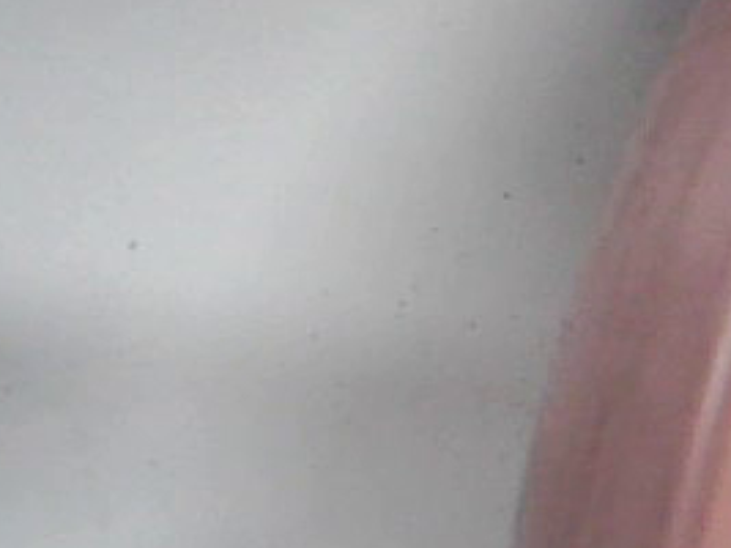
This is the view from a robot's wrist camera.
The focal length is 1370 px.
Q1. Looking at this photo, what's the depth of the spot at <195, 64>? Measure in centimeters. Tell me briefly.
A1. Looking through the camera, the spot at <195, 64> is about 16.5 centimeters away.

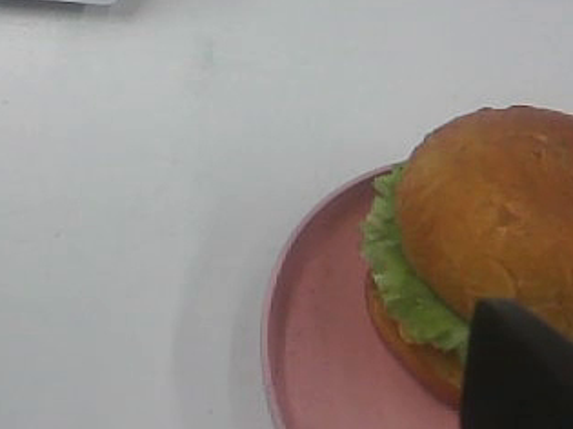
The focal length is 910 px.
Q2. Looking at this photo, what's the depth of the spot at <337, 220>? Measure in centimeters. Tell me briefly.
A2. Looking through the camera, the spot at <337, 220> is about 41.3 centimeters away.

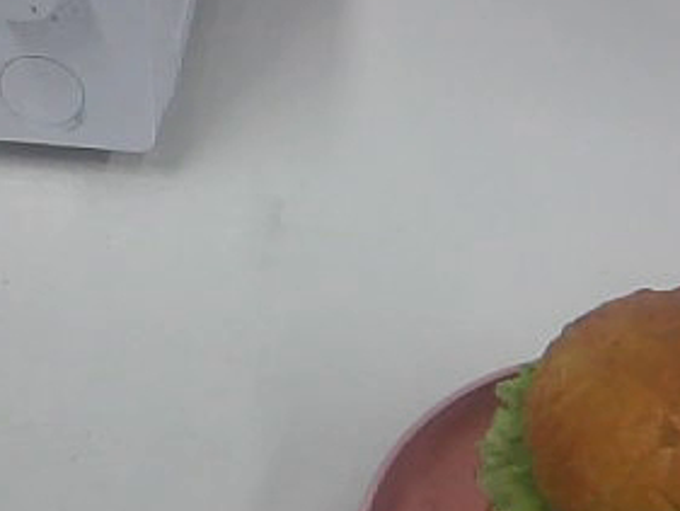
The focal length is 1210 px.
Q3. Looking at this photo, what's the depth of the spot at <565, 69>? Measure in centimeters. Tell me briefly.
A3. Looking through the camera, the spot at <565, 69> is about 59.5 centimeters away.

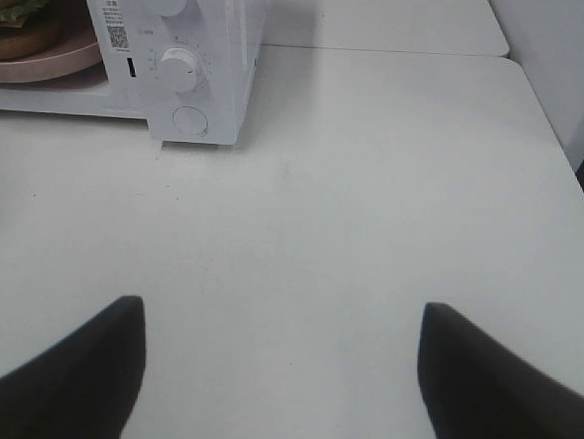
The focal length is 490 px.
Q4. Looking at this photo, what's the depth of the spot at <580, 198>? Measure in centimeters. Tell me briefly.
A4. Looking through the camera, the spot at <580, 198> is about 48.2 centimeters away.

